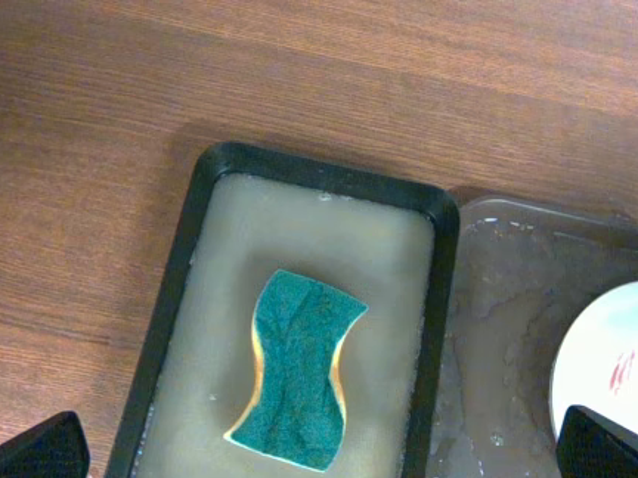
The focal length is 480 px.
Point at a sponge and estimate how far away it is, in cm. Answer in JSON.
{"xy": [290, 425], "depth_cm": 29.3}
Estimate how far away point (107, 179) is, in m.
0.365
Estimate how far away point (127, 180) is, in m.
0.366
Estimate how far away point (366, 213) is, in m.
0.370
